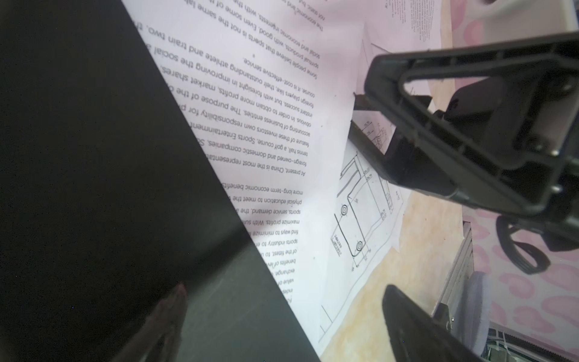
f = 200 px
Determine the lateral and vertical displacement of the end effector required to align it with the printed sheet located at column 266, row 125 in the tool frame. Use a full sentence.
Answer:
Pointing the fingers straight at the printed sheet located at column 266, row 125 calls for a shift of 0.008 m left and 0.061 m up.
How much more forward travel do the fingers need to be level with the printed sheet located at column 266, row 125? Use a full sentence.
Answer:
The forward offset of the printed sheet located at column 266, row 125 from the gripper's fingertips along the tool axis is 0.060 m.
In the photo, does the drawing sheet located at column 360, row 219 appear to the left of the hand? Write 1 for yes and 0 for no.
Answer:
0
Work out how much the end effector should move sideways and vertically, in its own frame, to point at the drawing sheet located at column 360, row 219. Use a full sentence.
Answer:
The sideways and vertical offset from the gripper's axis to the drawing sheet located at column 360, row 219 is 0.073 m right and 0.025 m down.
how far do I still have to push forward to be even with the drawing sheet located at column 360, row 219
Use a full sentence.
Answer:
Along where the gripper points, the separation between its tips and the drawing sheet located at column 360, row 219 is 0.088 m.
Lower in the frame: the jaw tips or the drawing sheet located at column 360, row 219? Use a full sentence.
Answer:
The jaw tips are lower in the frame.
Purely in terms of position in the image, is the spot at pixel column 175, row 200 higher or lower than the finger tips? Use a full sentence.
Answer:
In the image, the spot at pixel column 175, row 200 appears higher than the finger tips.
